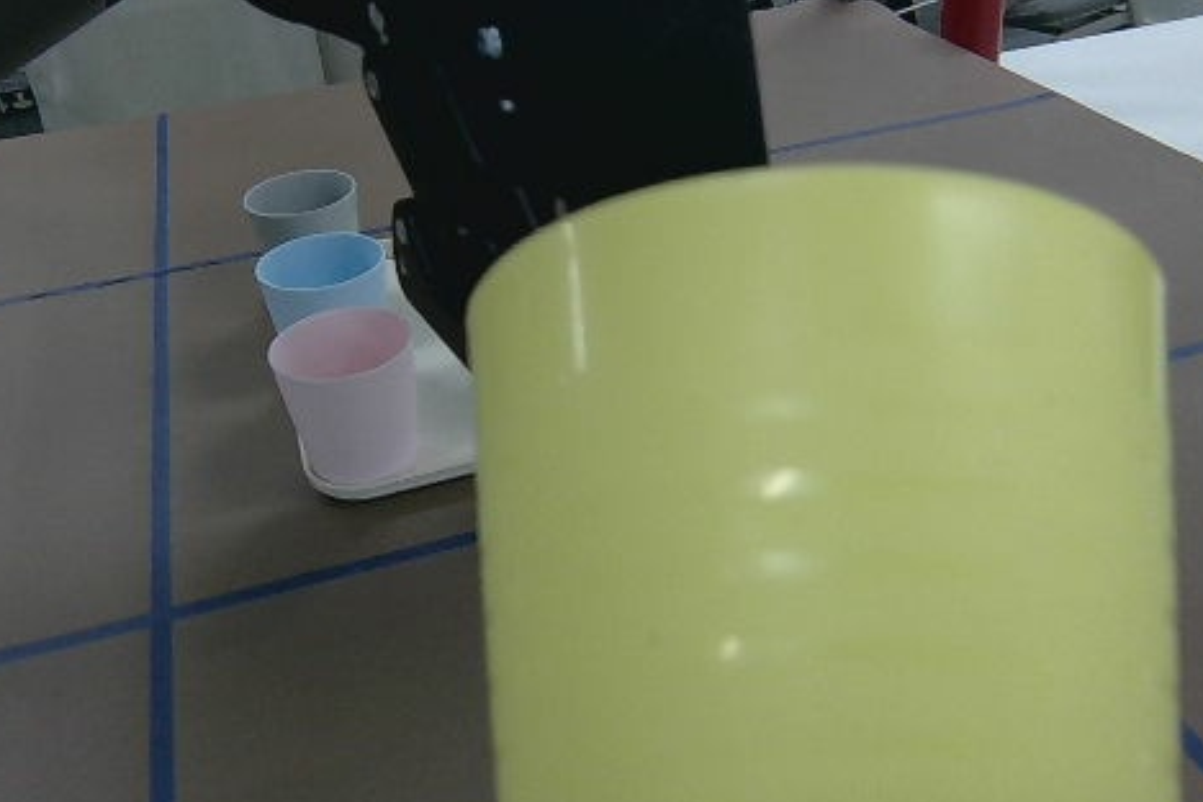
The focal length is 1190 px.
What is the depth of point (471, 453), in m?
0.67
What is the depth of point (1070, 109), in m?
1.06
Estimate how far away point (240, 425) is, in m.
0.73
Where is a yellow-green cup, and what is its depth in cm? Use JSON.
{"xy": [828, 566], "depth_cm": 11.5}
